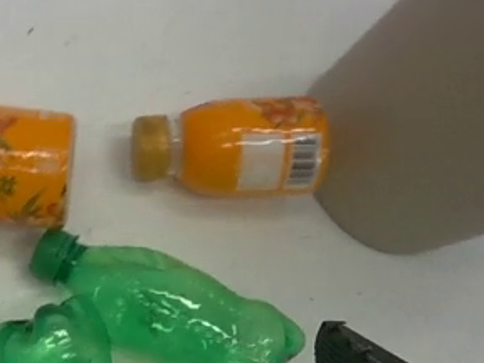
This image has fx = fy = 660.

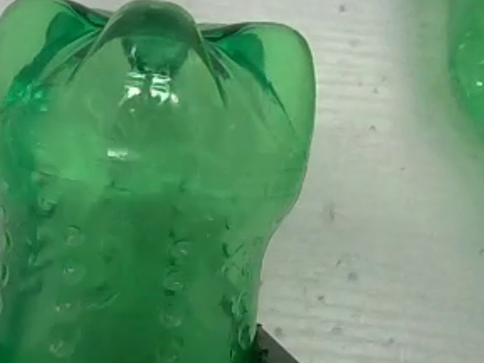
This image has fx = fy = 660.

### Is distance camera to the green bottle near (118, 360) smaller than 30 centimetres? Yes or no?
yes

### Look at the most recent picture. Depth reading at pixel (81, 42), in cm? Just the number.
10.5

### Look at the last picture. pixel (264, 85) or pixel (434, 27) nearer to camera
pixel (264, 85)

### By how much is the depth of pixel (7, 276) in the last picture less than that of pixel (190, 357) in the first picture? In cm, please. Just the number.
24.5

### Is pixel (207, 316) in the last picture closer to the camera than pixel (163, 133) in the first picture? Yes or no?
yes

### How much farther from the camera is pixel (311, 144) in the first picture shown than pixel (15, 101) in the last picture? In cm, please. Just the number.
31.3

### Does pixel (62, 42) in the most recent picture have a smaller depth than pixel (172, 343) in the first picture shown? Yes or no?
yes

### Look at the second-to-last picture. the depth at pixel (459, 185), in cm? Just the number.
40.9

